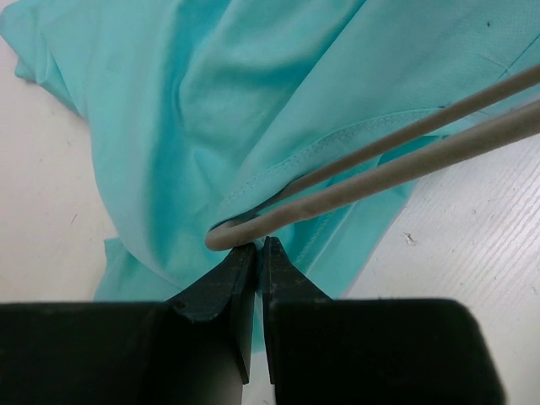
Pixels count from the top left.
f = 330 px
### I want to know how far pixel [212, 18] is from the camera. Roughly is fine. Write numbers in words.
twenty-two centimetres

### Looking at this photo, what's the depth of pixel [294, 140]? Roughly is fine. Write numbers in words.
eighteen centimetres

### What is the true 3D distance from pixel [294, 140] to pixel [212, 18]? Roughly is fine. Write numbers in words.
twelve centimetres

### depth of pixel [85, 279]
Roughly is fine. Write numbers in words.
twenty-nine centimetres

### Looking at this photo, is pixel [503, 318] or pixel [229, 234] farther from where the picture was taken?
pixel [503, 318]

### please estimate depth for pixel [403, 166]
Roughly is fine. Write numbers in words.
twelve centimetres

